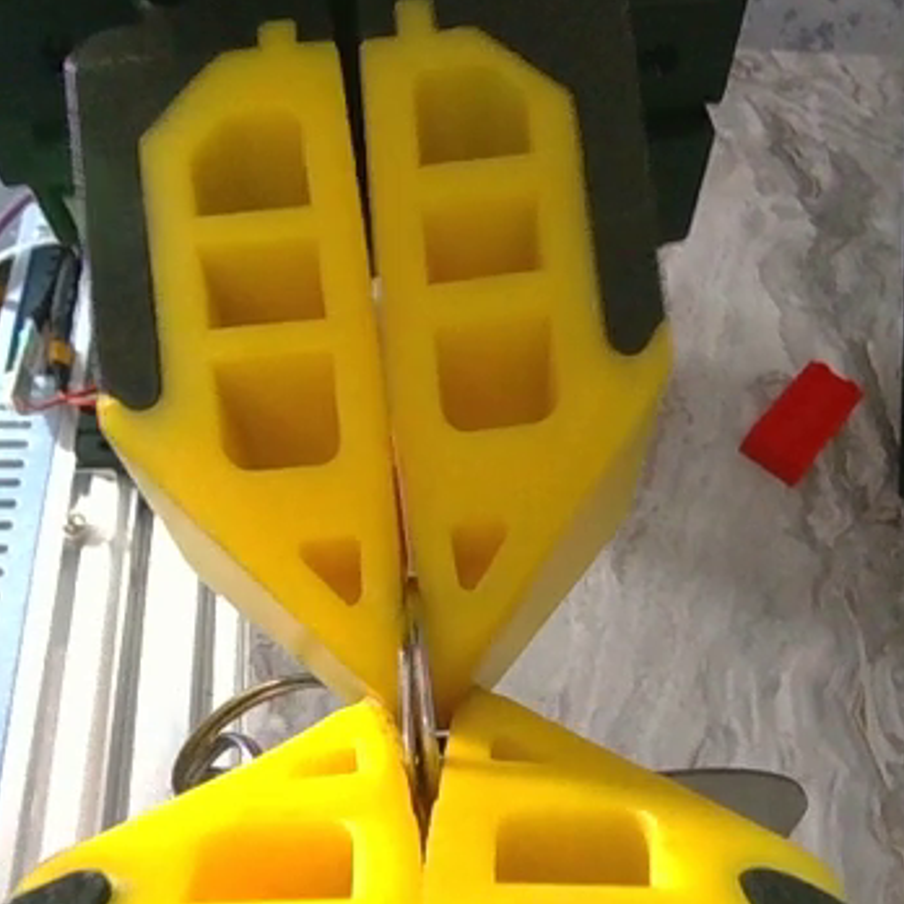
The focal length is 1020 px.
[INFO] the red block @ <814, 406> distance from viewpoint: 50 cm.
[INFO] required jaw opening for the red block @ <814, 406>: 3 cm.
